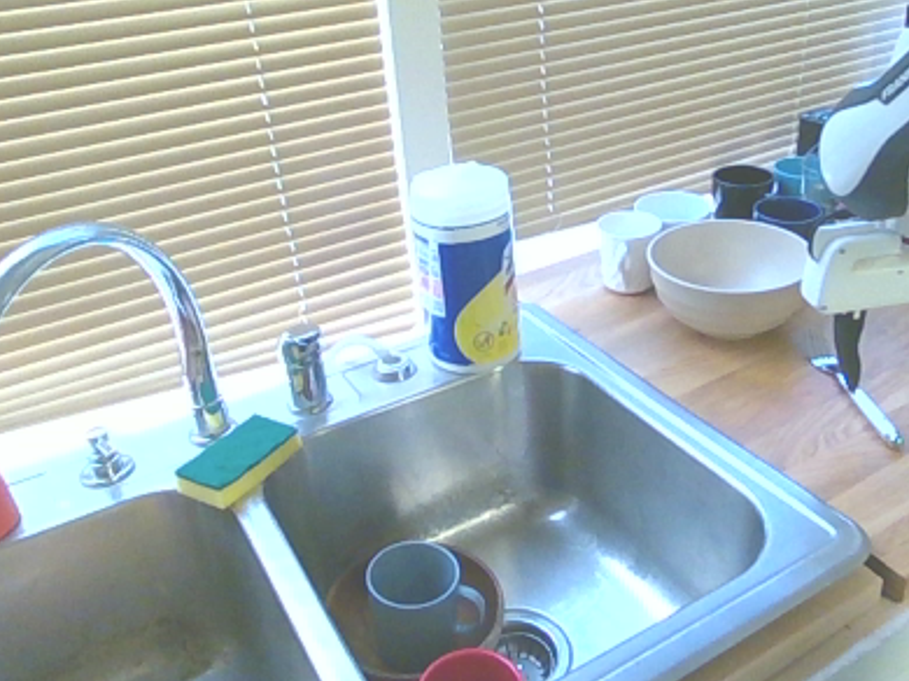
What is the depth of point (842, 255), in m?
0.80
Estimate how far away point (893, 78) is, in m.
0.62
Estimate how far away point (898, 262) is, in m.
0.81
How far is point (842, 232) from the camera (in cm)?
80.3
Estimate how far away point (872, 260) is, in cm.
80.9
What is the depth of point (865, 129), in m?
0.65
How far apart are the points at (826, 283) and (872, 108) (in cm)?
21.2
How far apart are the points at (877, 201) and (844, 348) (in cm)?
24.3
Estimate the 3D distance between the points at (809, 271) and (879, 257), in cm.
6.1
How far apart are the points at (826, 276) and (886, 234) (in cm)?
6.3
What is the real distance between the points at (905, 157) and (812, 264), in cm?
20.5
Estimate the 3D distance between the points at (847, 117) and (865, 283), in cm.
20.6
